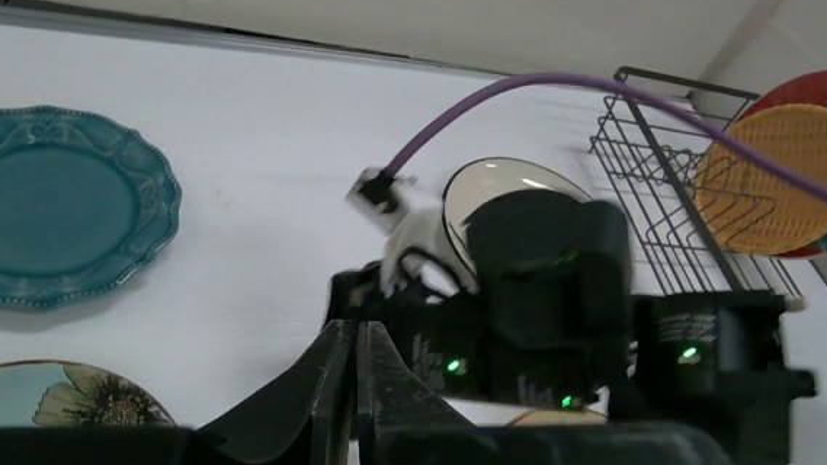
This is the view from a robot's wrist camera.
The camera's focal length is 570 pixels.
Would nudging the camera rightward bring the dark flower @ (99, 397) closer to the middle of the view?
no

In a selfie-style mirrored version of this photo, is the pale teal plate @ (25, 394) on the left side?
no

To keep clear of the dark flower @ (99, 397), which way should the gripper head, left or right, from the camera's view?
right

